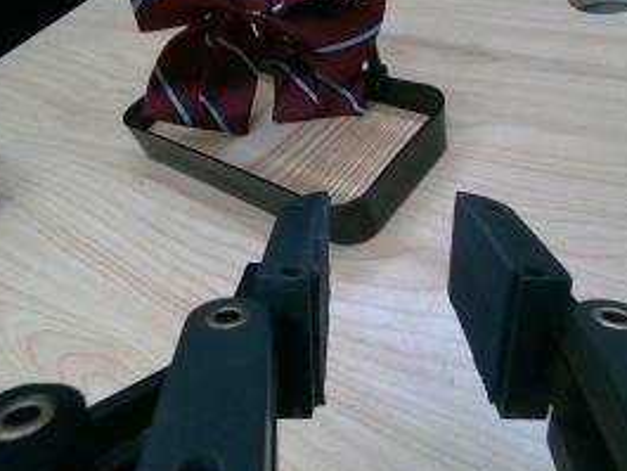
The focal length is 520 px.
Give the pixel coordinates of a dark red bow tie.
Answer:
(251,34)

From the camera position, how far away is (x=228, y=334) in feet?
0.222

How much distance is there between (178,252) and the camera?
28.9cm

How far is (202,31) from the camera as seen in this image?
11.09 inches

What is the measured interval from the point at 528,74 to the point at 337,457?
0.804 ft

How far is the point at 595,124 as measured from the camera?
0.261 meters

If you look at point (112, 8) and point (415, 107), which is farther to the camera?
point (112, 8)

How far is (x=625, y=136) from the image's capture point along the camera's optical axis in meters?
0.251

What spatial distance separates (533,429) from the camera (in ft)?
0.587

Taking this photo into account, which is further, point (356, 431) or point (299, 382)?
point (356, 431)

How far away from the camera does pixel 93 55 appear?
0.499 m

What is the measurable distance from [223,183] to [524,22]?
23.2 centimetres

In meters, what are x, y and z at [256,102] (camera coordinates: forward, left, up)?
(0.345, 0.037, 0.089)

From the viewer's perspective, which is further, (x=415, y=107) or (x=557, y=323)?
(x=415, y=107)

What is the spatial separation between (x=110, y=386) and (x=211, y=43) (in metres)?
0.187

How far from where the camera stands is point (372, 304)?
231 millimetres

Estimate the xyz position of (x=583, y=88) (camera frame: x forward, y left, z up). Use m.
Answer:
(0.282, -0.155, 0.084)

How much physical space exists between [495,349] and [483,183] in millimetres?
194
